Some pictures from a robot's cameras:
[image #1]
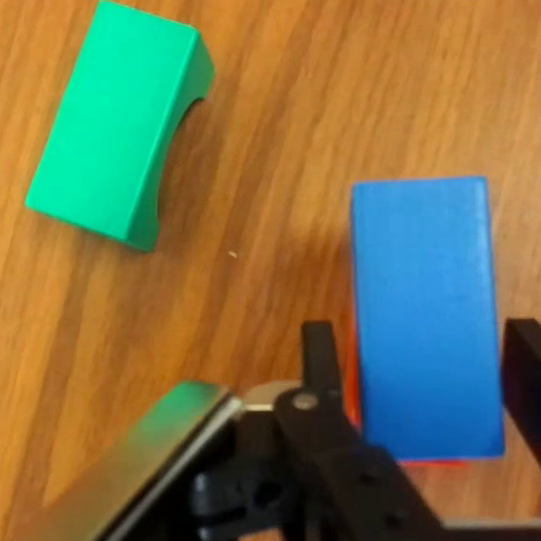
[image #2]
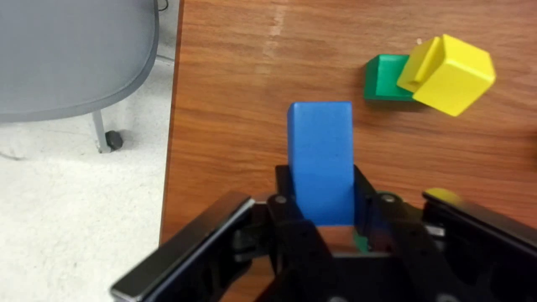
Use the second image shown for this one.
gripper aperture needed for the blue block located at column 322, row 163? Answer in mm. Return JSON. {"value_mm": 32}
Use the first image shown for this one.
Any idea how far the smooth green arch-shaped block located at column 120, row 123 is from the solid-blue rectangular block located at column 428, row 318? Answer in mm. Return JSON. {"value_mm": 99}
